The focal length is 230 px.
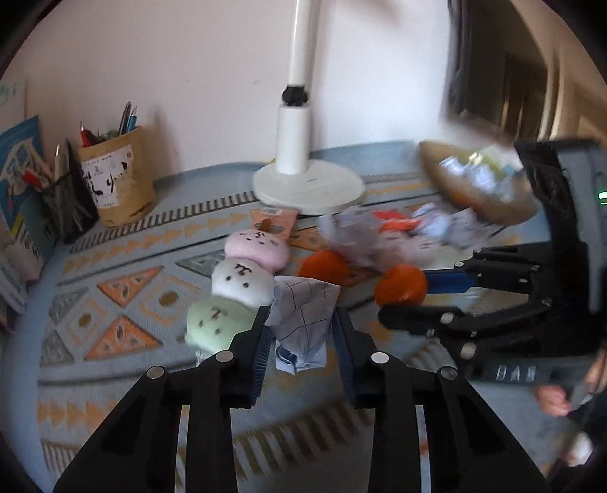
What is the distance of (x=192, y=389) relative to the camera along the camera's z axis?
63 mm

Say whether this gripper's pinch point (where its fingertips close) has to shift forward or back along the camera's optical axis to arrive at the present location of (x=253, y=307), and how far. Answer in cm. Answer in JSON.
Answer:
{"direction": "forward", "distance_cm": 2.3}

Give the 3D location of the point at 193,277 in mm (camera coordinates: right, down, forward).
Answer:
(-98, 22, 197)

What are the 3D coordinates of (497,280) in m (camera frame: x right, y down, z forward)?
(0.137, 0.019, 0.118)

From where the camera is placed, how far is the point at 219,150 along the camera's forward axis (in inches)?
13.18

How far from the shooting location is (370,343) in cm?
8.7

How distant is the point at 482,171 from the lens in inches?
11.51

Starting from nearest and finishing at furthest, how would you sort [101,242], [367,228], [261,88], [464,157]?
[367,228], [101,242], [261,88], [464,157]

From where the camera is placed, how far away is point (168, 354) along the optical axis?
0.458 ft

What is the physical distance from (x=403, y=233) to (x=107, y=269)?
320mm

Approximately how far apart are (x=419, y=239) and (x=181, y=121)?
0.35 m

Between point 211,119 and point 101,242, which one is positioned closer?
point 101,242

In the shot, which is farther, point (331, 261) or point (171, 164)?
point (171, 164)

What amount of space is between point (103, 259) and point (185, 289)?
0.14 metres

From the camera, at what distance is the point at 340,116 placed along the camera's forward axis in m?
0.38

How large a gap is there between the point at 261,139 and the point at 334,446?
1.318 ft

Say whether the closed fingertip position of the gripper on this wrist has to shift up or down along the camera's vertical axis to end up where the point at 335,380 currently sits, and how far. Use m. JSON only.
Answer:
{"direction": "down", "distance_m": 0.050}

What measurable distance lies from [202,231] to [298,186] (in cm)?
13.5

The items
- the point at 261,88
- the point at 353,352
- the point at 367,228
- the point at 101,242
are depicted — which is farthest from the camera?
the point at 261,88

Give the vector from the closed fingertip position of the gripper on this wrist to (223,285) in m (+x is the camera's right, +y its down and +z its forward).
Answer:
(-0.053, -0.013, 0.023)

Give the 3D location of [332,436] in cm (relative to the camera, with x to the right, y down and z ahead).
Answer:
(1.9, 11.1, 10.9)

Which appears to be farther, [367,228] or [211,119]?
[211,119]

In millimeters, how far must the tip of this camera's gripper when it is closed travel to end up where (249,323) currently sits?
35

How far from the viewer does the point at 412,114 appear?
16.76 inches

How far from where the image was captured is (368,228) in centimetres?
17.9

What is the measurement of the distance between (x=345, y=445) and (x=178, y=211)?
0.30 meters

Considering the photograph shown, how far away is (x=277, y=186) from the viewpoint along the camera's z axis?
0.973ft
